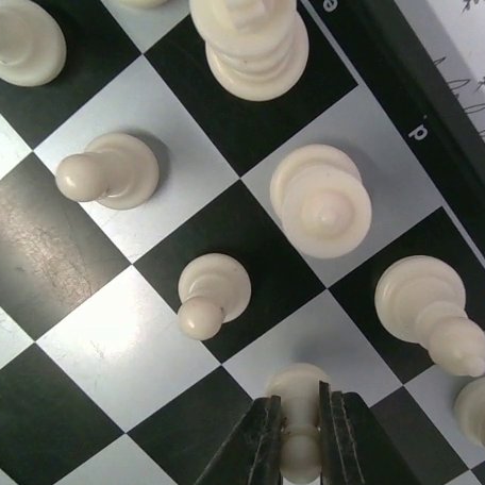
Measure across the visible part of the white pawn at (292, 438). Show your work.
Real span ≈ 2.6 cm
Edge pixels: (289, 481), (299, 363)
Span in the image = √((299 - 289)² + (481 - 363)²) = 118 px
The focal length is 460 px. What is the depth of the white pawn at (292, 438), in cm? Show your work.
Distance from the camera = focal length · real span / span in the image = 460 · 2.6 / 118 = 10.1 cm
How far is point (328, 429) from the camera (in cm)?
7.8
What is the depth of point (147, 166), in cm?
9.3
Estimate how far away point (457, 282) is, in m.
0.098
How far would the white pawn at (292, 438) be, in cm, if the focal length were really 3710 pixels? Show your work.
Distance from the camera = focal length · real span / span in the image = 3710 · 2.6 / 118 = 81.7 cm
